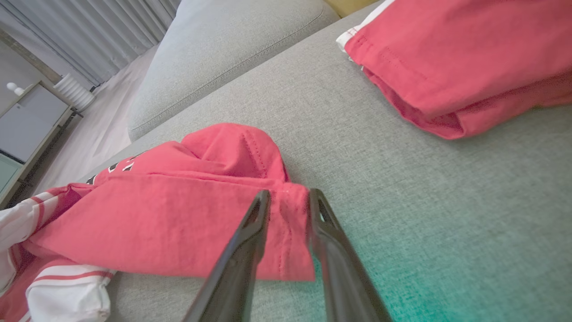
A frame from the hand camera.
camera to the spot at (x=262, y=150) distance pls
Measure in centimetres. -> approx. 12.7 cm
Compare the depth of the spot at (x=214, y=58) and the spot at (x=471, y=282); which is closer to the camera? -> the spot at (x=471, y=282)
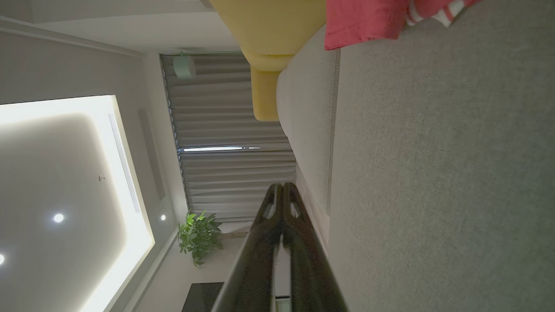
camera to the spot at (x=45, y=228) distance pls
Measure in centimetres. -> approx. 188.8 cm
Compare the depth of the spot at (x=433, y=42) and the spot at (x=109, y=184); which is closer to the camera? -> the spot at (x=433, y=42)
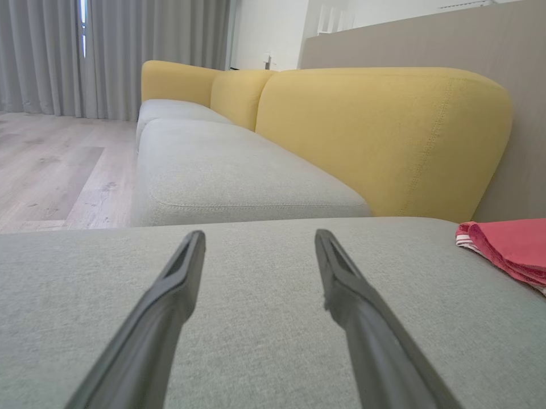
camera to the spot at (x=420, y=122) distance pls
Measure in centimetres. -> approx. 65.3 cm
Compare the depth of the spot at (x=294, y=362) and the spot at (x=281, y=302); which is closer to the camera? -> the spot at (x=294, y=362)
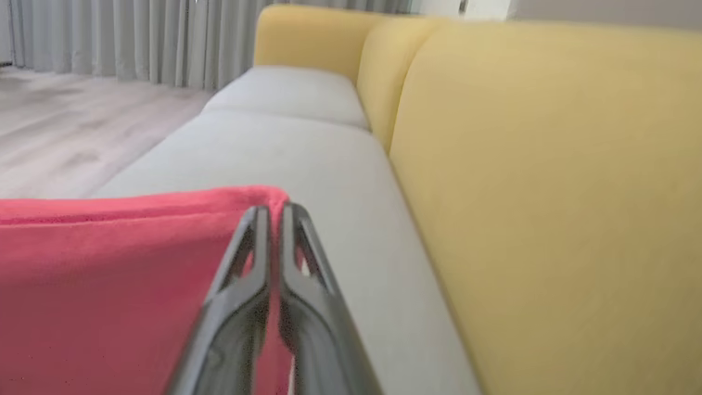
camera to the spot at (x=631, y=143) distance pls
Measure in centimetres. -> approx. 37.5 cm
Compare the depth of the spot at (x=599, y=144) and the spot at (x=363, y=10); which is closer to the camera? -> the spot at (x=599, y=144)
